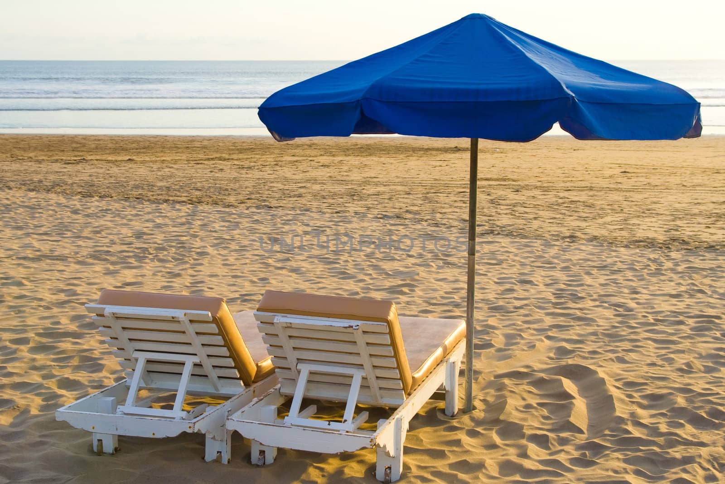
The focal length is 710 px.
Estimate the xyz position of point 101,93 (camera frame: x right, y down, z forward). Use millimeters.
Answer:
(-17763, -10106, 48250)

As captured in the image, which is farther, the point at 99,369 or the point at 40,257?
the point at 40,257

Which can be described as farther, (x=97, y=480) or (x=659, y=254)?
(x=659, y=254)

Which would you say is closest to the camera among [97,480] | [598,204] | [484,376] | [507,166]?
[97,480]

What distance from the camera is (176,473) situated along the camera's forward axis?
3.59 meters

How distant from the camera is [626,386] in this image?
15.4ft

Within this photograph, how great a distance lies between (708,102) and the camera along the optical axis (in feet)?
142

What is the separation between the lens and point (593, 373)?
16.0 feet

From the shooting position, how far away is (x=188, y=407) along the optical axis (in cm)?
447

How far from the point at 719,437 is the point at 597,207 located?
8.27m

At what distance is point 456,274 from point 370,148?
14159mm

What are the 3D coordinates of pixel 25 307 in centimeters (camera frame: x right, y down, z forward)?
(-302, 59, 637)

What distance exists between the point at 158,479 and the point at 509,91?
2509 millimetres

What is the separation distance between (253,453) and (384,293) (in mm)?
3495

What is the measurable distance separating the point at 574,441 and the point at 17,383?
3.58m

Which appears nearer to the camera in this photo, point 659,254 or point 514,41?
point 514,41

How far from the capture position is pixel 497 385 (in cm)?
483

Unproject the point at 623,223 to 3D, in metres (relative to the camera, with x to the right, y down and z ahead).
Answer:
(3.85, -0.27, 10.48)

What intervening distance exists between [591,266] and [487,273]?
121 cm

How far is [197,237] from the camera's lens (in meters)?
9.47

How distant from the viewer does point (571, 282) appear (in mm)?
7289

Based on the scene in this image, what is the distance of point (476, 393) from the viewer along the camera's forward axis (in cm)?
473

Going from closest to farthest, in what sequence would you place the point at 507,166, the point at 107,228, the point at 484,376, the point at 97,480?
the point at 97,480, the point at 484,376, the point at 107,228, the point at 507,166
